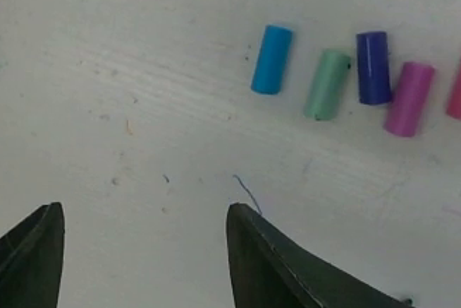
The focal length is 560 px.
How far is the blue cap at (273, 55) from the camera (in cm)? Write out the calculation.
Physical size ≈ 3.1 cm
Edge pixels: (264, 94), (280, 27)
Size in pixels = √((280 − 264)² + (94 − 27)²) = 69 px
Distance from the camera = focal length × physical size ÷ size in pixels = 560 × 3.1 ÷ 69 = 25.2 cm
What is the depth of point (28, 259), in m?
0.099
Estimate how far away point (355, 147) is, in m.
0.248
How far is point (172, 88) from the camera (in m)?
0.281
